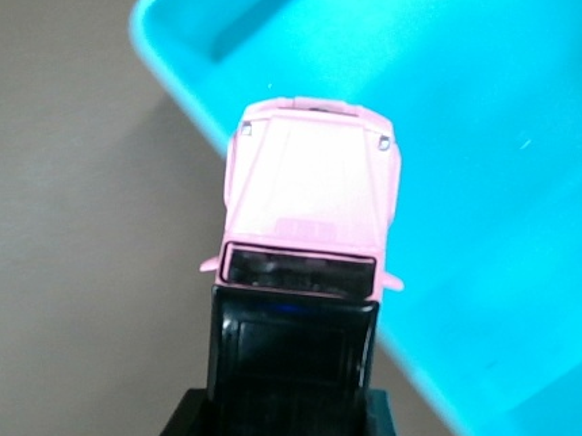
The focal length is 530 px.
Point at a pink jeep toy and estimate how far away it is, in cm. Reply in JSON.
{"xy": [311, 163], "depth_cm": 14.5}
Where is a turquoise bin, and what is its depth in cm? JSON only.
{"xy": [552, 52], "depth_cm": 27.6}
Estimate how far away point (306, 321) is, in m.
0.14
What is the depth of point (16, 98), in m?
0.25
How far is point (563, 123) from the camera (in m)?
0.29
